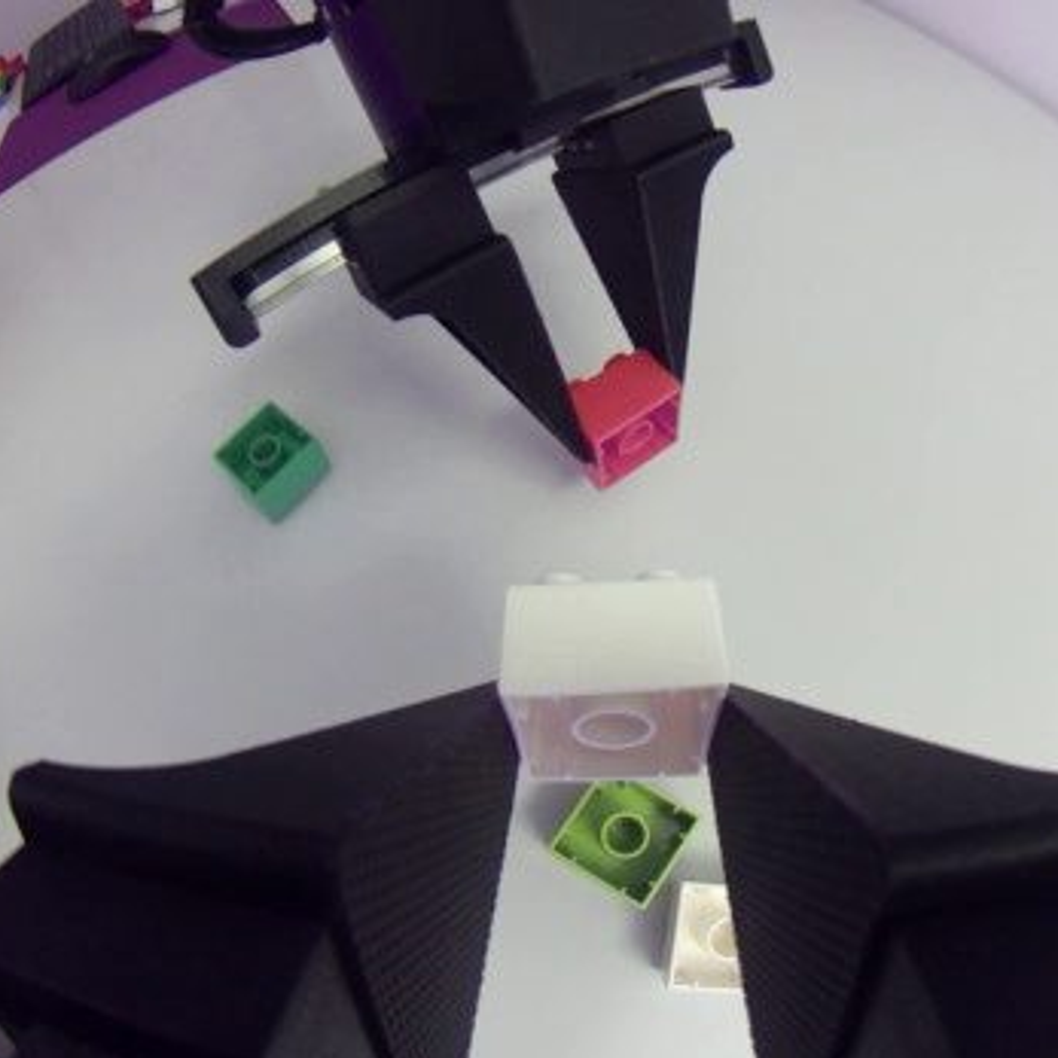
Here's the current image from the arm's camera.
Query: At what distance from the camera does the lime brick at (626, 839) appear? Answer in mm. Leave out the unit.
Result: 179
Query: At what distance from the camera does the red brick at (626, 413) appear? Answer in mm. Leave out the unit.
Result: 195
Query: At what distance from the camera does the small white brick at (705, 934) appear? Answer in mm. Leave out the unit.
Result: 163
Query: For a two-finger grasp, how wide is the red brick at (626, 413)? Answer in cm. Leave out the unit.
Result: 3.2
